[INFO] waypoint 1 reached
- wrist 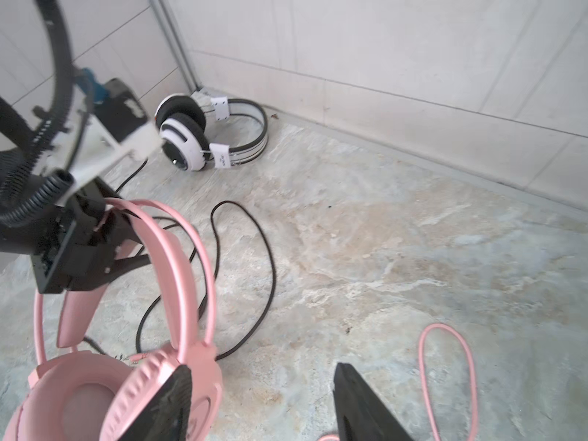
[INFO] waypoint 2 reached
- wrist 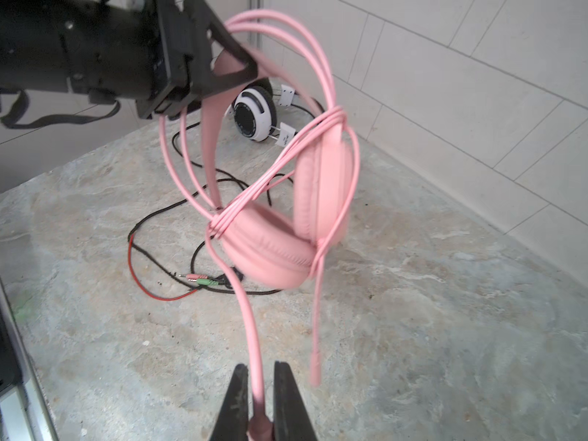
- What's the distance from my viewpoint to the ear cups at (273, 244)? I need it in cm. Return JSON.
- {"result_cm": 21.6}
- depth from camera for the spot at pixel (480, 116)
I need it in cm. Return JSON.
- {"result_cm": 48.4}
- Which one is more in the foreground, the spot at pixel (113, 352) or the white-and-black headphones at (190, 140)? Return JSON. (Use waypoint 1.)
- {"result": "spot at pixel (113, 352)"}
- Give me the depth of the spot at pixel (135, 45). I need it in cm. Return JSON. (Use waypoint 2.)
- {"result_cm": 17.4}
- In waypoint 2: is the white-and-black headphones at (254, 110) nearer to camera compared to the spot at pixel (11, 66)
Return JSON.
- {"result": false}
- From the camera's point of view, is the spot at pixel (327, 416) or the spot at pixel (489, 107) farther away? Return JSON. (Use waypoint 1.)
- {"result": "spot at pixel (489, 107)"}
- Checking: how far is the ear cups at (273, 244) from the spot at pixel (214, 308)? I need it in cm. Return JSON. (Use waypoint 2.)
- {"result_cm": 21.2}
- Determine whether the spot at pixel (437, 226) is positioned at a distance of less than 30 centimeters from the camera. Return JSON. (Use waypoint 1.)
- {"result": false}
